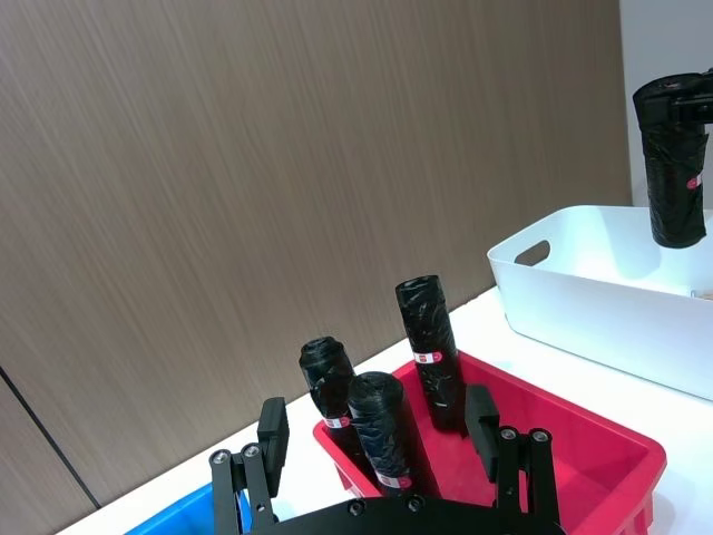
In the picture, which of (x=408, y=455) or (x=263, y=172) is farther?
(x=263, y=172)

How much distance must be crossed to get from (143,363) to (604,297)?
0.513 m

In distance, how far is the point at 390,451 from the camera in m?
0.301

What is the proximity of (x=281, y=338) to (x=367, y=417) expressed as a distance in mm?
312

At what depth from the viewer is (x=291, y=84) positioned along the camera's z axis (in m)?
0.530

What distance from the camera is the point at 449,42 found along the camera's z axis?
61.7 centimetres

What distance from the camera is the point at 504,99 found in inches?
26.72

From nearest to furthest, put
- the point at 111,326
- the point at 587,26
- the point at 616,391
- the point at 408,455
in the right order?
the point at 408,455, the point at 616,391, the point at 111,326, the point at 587,26

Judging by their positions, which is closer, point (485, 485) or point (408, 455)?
point (408, 455)

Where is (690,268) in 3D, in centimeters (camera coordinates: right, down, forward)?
(41.6, 0.9, 54.5)

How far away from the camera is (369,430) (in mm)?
295

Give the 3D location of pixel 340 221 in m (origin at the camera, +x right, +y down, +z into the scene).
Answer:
(-0.024, -0.053, 0.593)

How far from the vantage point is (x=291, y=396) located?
1.992 ft

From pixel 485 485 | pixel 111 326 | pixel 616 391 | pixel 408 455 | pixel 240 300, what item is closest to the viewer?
pixel 408 455

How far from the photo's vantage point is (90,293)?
47.5cm

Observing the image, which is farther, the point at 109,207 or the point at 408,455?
the point at 109,207

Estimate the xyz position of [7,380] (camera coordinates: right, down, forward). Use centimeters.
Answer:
(-36.9, 12.6, 45.8)

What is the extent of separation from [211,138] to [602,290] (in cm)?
45.1

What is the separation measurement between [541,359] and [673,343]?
6.13 inches

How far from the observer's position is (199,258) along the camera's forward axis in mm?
520

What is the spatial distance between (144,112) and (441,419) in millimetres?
450

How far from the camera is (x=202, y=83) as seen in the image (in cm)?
48.7

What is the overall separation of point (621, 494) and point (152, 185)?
19.82 inches
